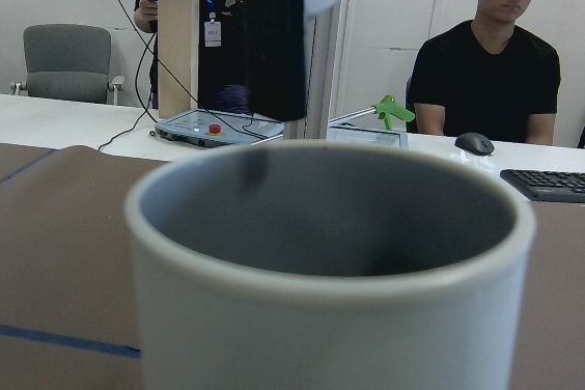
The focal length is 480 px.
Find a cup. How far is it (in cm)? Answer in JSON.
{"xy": [300, 265], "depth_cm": 13.7}
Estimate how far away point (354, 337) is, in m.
0.07
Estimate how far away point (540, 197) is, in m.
0.94
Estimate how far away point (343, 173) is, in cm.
13.8
